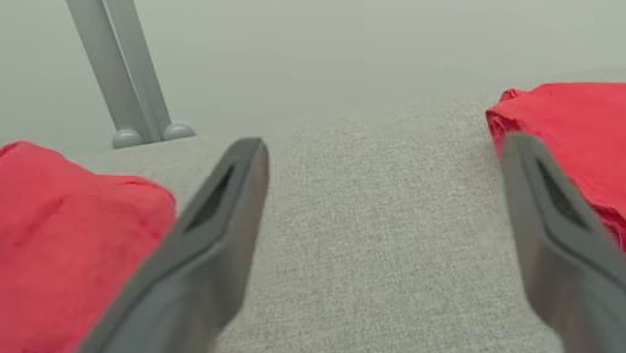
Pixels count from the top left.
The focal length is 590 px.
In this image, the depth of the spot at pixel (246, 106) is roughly 803mm.
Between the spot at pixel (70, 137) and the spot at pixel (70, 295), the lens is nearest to the spot at pixel (70, 295).
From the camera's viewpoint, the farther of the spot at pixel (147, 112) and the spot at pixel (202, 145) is the spot at pixel (147, 112).
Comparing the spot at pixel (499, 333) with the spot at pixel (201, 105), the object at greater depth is the spot at pixel (201, 105).
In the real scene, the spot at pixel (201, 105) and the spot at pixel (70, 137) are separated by 184mm, point to point.
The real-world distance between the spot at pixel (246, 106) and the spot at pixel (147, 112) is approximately 130mm.
